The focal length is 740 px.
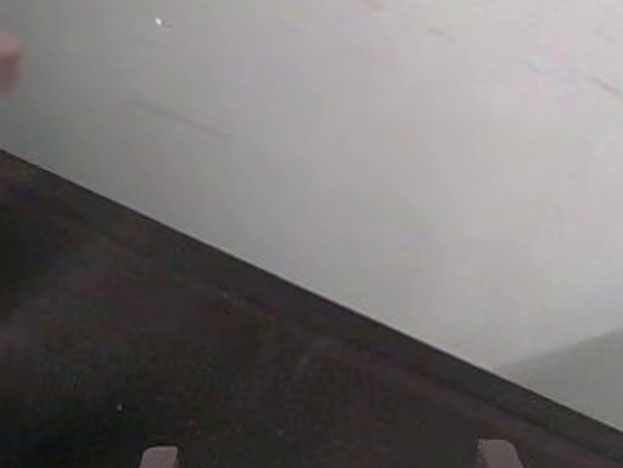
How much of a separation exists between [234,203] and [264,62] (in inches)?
6.27

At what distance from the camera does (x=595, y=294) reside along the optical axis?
0.727 m

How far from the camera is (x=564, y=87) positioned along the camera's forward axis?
660 millimetres

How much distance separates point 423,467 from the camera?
362 millimetres

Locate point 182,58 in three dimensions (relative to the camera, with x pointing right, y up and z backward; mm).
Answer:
(-134, 181, -749)

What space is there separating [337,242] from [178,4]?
0.294 m

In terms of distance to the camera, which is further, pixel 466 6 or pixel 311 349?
pixel 466 6

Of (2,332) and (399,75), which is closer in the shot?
(2,332)

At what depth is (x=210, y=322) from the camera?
0.402 metres

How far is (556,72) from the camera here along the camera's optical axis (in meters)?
0.656

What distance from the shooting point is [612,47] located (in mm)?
637

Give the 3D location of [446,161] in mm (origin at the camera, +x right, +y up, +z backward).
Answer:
(129, 70, -717)

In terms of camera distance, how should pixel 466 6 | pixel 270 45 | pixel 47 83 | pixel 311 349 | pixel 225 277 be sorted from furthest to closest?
pixel 47 83, pixel 270 45, pixel 466 6, pixel 225 277, pixel 311 349

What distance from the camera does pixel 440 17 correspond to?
66.5 centimetres

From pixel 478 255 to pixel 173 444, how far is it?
48.5 cm

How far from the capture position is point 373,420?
37.8cm

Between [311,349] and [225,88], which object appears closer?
[311,349]

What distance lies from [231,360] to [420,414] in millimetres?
103

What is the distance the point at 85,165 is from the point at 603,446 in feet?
2.040

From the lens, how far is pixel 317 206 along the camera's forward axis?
77.3 centimetres

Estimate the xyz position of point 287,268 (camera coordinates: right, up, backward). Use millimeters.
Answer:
(-27, -37, -812)

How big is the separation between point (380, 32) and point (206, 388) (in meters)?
0.434

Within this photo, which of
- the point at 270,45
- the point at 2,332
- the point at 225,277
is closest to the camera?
the point at 2,332
